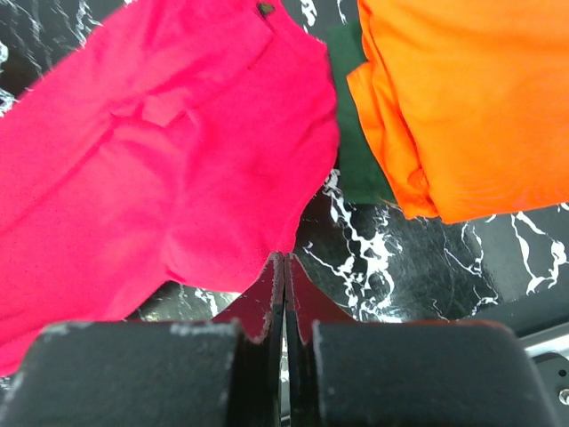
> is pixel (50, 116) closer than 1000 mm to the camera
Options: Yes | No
Yes
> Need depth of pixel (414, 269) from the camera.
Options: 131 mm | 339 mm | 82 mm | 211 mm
339 mm
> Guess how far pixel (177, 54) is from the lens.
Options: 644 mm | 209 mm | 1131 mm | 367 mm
367 mm
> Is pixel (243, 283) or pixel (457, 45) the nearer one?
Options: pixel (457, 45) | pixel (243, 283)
pixel (457, 45)
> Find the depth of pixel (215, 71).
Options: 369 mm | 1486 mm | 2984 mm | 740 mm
369 mm
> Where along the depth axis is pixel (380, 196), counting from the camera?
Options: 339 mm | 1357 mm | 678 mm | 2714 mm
339 mm
